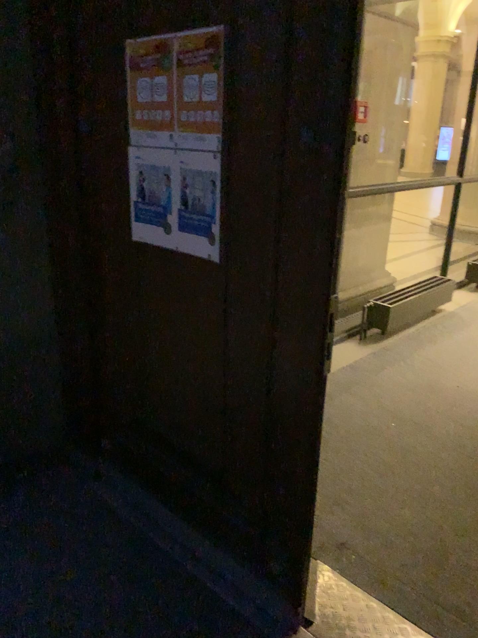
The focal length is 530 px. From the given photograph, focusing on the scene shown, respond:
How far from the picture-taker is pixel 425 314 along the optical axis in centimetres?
454

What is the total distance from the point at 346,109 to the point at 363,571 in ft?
5.34

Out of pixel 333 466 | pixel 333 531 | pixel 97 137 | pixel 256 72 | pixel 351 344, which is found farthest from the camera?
pixel 351 344

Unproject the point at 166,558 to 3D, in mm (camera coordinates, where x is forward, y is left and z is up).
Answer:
(1917, 258, -891)

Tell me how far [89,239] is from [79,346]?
477 mm

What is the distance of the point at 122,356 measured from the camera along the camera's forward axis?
2037mm

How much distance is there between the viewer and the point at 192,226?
1.60m

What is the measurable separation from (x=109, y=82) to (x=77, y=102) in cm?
22

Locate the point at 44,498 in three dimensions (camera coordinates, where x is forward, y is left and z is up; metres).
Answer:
(2.21, 0.81, -0.78)

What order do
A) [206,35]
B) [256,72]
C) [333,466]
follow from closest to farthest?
[256,72]
[206,35]
[333,466]

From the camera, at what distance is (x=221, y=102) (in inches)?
54.9

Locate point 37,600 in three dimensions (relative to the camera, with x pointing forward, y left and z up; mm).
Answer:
(1747, 663, -952)

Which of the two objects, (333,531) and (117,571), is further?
(333,531)

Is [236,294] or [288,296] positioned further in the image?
[236,294]

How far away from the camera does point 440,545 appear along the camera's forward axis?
2094 mm

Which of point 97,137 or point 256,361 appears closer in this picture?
point 256,361

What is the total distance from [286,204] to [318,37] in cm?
37

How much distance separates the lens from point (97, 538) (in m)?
2.00

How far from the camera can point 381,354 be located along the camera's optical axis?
3.92 metres

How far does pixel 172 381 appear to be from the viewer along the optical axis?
1.85m

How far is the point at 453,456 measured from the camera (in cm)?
267

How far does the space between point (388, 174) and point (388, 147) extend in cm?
25

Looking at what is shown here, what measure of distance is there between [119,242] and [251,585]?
4.10 ft
